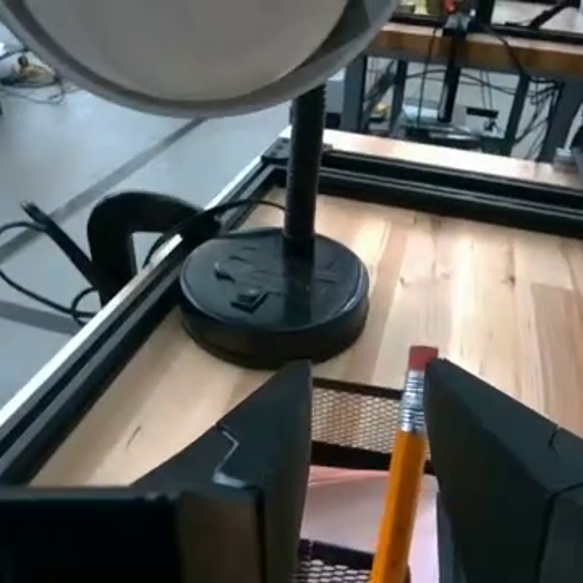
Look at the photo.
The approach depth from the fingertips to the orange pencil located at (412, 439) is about 0.6cm.
